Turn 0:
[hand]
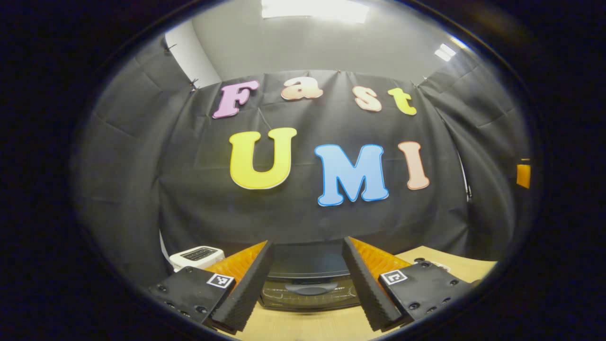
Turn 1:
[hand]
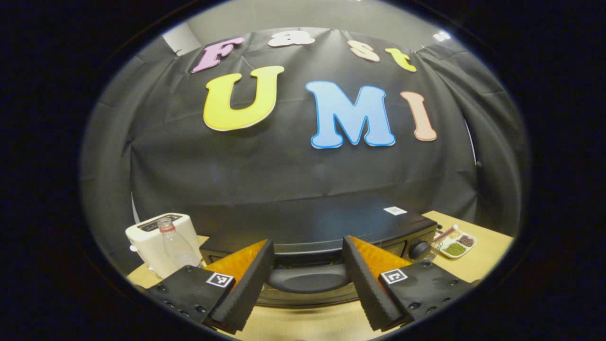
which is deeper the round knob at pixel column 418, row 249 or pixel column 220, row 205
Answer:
Pixel column 220, row 205
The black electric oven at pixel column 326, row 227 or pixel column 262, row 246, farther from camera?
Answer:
The black electric oven at pixel column 326, row 227
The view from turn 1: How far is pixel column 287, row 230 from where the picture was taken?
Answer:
21.3 centimeters
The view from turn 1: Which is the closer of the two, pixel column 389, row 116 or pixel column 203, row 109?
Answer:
Pixel column 203, row 109
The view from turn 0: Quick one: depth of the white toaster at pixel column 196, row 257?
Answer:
35.4 centimeters
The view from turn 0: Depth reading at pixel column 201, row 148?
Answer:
72.7 centimeters
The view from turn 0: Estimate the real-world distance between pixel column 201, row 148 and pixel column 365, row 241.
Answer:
104.2 centimeters
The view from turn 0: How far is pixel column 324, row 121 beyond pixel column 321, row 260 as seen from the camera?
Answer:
41.8 centimeters
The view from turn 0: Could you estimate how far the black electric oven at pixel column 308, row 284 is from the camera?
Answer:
26.3 centimeters
